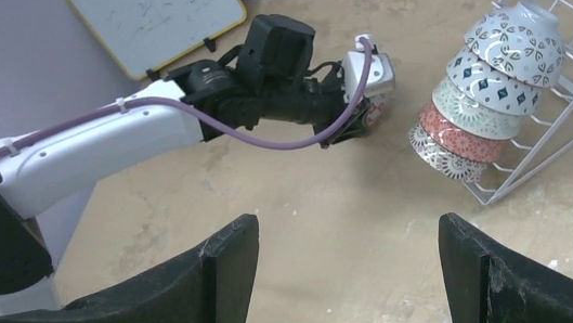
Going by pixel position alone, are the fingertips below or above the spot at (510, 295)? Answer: above
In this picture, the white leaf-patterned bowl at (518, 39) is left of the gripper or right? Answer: right
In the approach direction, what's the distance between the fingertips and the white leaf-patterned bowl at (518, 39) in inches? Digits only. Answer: 11.4
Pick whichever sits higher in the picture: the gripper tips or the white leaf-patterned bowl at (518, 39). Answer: the white leaf-patterned bowl at (518, 39)
